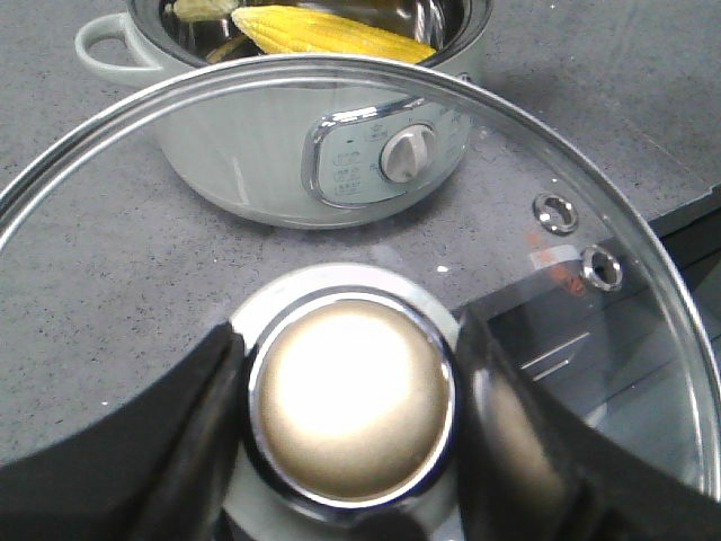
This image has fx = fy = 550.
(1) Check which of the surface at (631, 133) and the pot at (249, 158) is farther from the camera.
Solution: the surface at (631, 133)
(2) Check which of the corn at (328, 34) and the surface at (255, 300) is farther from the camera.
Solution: the corn at (328, 34)
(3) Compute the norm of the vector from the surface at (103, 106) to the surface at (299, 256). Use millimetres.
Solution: 250 mm
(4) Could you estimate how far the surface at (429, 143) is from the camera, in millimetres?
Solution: 334 mm
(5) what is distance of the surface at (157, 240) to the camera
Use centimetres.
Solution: 40 cm
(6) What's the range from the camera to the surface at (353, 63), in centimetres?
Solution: 18 cm
